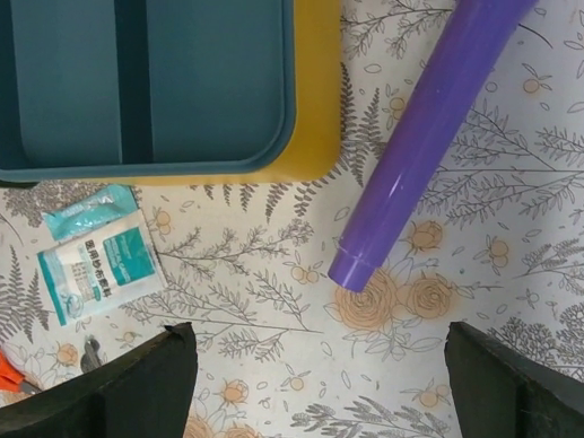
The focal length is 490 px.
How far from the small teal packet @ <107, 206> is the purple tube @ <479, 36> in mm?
about 268 millimeters
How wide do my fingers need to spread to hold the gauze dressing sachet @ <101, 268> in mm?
about 58 millimeters
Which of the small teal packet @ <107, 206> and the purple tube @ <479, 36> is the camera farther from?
the small teal packet
